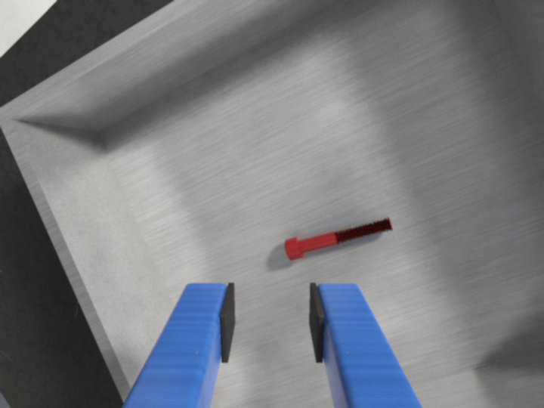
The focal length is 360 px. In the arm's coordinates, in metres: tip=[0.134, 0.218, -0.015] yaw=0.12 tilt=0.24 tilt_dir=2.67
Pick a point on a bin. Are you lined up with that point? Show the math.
Bin: pixel (303, 156)
Where the gripper would land: (302, 246)
Gap right in the image ≈ 0.000 m
Gap up in the image ≈ 0.048 m
Image right, in the arm's axes = (cos(yaw), sin(yaw)) = (cos(0.12), sin(0.12)) = (0.993, 0.120)
Image up, in the arm's axes = (-sin(yaw), cos(yaw)) = (-0.120, 0.993)
Move = gap right · image right + gap up · image up = 0.000 · (0.993, 0.120) + 0.048 · (-0.120, 0.993) = (-0.006, 0.048) m
Goal = tip + move = (0.134, 0.218) + (-0.006, 0.048) = (0.128, 0.266) m
Length of the move = √((-0.006)² + 0.048²) = 0.048 m
Lined up (within 0.02 m)? 0.048 ≥ 0.02, so no
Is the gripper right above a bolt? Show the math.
Bolt: pixel (332, 238)
Where the gripper would land: (302, 246)
Gap right in the image ≈ 0.017 m
Gap up in the image ≈ 0.006 m
Image right, in the arm's axes = (cos(yaw), sin(yaw)) = (cos(0.12), sin(0.12)) = (0.993, 0.120)
Image up, in the arm's axes = (-sin(yaw), cos(yaw)) = (-0.120, 0.993)
Move = gap right · image right + gap up · image up = 0.017 · (0.993, 0.120) + 0.006 · (-0.120, 0.993) = (0.016, 0.008) m
Goal = tip + move = (0.134, 0.218) + (0.016, 0.008) = (0.150, 0.226) m
Length of the move = √(0.016² + 0.008²) = 0.018 m
Lined up (within 0.02 m)? 0.018 < 0.02, so yes
